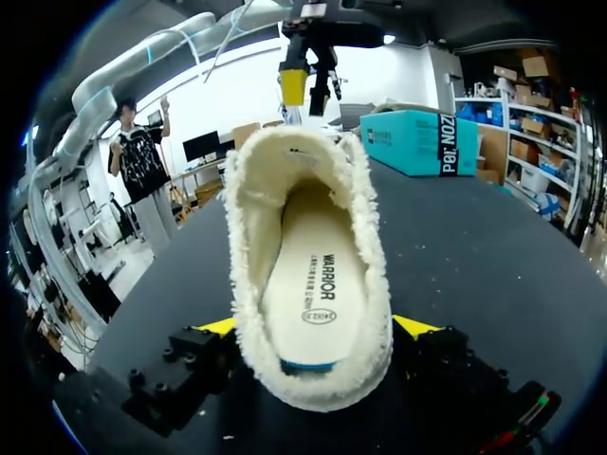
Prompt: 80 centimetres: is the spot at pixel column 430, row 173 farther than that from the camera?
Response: No.

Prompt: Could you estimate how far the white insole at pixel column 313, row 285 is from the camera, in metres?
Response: Around 0.111 metres.

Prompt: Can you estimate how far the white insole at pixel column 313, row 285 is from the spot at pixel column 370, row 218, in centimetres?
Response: Around 4.9 centimetres.

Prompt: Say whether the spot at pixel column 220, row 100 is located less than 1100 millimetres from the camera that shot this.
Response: No.

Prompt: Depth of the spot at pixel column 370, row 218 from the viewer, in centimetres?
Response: Around 9.2 centimetres.

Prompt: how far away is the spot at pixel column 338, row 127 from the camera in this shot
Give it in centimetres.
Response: Around 264.6 centimetres.

